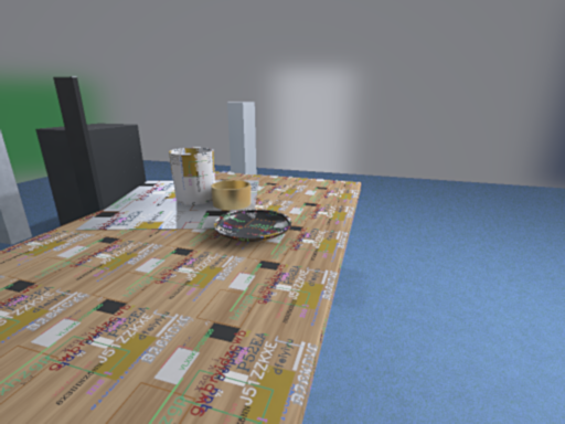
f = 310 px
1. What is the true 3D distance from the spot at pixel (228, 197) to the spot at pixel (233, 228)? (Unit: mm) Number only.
119
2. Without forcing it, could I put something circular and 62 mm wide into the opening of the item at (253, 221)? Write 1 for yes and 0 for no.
1
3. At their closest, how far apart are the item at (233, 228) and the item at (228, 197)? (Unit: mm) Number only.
57
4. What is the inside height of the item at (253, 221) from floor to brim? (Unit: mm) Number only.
14
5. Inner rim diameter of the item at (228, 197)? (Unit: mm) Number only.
84
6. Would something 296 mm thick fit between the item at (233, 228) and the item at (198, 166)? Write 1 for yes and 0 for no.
0
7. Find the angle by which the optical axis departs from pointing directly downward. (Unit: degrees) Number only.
70
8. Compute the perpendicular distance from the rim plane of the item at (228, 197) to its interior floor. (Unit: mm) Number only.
45
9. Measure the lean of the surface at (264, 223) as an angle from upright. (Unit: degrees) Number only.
88
